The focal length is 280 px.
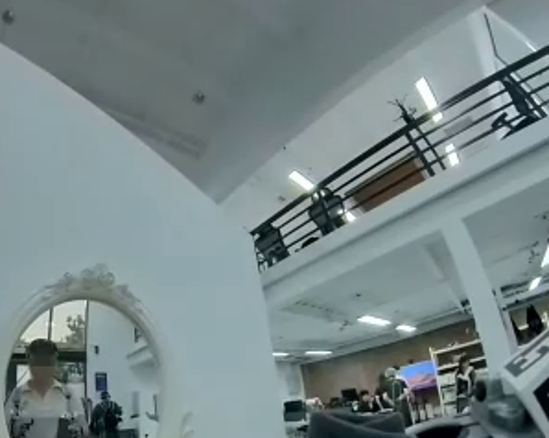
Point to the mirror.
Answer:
[78, 378]

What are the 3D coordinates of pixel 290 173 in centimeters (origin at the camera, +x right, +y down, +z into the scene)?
(26.9, -76.8, 500.1)

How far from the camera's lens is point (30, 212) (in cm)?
68.7

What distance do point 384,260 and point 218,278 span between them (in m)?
2.20

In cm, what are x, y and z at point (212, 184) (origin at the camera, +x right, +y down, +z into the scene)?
(-112.9, -66.6, 531.9)

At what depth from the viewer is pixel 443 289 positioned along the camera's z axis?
420.5 cm

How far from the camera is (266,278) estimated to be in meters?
3.53

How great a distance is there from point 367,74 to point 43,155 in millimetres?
4062

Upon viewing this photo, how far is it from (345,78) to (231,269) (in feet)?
12.17

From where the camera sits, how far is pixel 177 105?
181.98 inches

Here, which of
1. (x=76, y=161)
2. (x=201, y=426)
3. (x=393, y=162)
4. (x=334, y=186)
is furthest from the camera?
(x=334, y=186)

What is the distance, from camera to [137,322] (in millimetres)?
744

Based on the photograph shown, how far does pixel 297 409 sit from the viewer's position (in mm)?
4508

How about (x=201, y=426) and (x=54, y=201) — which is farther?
(x=54, y=201)

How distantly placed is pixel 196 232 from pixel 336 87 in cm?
366.8

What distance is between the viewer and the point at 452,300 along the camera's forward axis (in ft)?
15.75

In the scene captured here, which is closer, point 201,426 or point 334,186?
point 201,426

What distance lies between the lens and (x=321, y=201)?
3.61 m
